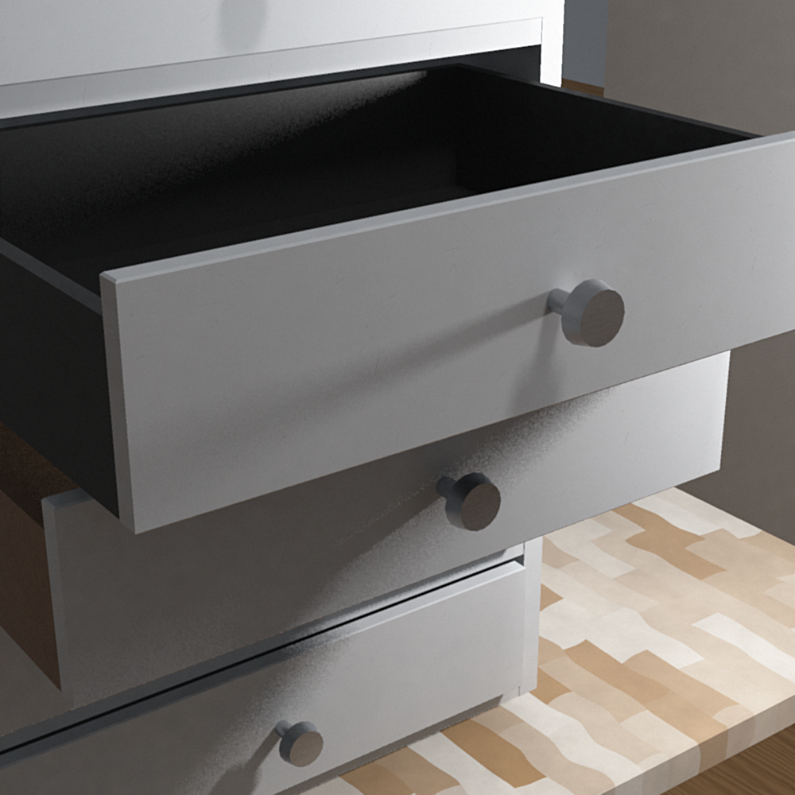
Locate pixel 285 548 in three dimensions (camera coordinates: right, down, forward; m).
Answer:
(-0.050, 0.067, 0.671)

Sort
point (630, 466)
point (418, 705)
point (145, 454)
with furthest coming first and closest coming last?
point (418, 705) > point (630, 466) > point (145, 454)

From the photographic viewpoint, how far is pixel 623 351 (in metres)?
0.653

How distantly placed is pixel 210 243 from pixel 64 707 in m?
0.267

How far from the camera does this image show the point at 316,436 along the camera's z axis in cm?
56.6

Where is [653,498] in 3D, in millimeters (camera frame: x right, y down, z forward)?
(229, 90, 1353)

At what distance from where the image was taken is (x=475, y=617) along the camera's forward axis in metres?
0.997

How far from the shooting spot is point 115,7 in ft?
2.338

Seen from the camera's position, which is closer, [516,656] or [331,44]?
[331,44]

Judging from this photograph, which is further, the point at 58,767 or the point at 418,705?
the point at 418,705

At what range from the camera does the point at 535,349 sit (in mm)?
621

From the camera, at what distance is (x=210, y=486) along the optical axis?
0.544 m

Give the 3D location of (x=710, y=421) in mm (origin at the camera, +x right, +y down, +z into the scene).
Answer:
(170, 13, 822)

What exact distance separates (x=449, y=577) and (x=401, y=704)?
0.088 m

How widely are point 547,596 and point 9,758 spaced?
19.72 inches

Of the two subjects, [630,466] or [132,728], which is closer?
[630,466]

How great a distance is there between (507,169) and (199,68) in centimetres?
22.7

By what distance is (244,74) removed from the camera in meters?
0.779

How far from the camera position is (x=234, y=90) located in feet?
3.666

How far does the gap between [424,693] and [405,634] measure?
2.09 inches

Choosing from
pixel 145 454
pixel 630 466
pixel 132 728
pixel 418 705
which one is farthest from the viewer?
pixel 418 705

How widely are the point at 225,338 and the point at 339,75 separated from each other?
580 millimetres

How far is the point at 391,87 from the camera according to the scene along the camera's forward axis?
906mm
